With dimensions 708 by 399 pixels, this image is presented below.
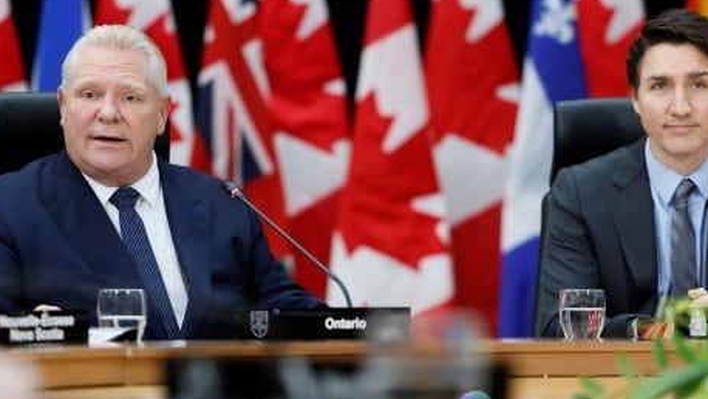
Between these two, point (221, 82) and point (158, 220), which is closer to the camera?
point (158, 220)

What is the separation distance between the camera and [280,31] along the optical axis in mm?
11586

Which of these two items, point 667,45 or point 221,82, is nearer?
point 667,45

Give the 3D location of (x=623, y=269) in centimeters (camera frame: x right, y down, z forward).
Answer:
(67, 17, 838)

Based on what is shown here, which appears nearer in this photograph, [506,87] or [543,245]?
[543,245]

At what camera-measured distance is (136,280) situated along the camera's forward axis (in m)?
7.81

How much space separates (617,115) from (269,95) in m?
2.86

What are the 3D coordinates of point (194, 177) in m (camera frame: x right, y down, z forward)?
(-0.41, -0.06, 8.60)

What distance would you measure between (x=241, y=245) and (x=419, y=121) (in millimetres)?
3025

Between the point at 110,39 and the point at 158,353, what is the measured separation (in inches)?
115

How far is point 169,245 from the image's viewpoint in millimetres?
8165

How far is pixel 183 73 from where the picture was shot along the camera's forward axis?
37.2 feet

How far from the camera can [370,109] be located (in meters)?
11.4

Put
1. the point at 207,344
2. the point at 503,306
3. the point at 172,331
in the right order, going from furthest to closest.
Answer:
the point at 503,306 > the point at 172,331 > the point at 207,344

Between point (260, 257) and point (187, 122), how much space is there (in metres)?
2.65

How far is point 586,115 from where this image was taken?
29.1 feet

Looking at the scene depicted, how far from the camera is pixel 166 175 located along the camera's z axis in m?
8.50

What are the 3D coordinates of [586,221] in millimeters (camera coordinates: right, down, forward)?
(588, 57, 8545)

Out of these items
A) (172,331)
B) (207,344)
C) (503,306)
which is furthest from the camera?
(503,306)

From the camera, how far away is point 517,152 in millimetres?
11256

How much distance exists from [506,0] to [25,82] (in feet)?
6.15

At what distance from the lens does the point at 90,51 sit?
27.1 feet

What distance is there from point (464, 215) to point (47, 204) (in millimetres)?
4100
